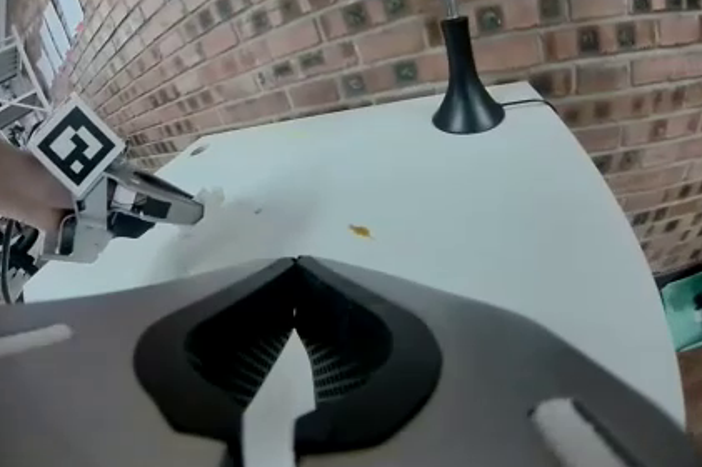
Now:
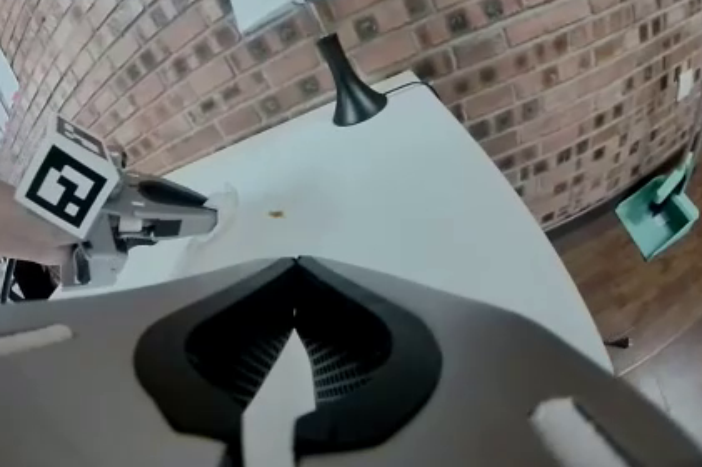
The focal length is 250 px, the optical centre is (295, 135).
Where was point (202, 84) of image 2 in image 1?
[280, 44]
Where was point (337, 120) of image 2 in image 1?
[440, 123]
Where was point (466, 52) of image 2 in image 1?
[588, 77]
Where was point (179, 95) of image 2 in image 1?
[251, 53]
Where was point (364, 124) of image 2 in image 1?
[476, 135]
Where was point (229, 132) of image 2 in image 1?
[299, 104]
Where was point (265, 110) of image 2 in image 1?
[347, 88]
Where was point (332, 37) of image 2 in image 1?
[461, 21]
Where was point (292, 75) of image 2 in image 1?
[388, 55]
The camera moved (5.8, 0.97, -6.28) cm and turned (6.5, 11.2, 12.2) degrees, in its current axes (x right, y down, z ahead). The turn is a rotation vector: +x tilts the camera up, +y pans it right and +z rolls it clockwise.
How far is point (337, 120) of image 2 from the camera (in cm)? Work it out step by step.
In image 1: (440, 123)
Lens distortion: too large to triangulate
Estimated depth ≈ 40.9 cm
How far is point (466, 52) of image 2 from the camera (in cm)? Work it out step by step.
In image 1: (588, 77)
Lens distortion: too large to triangulate
Estimated depth ≈ 42.4 cm
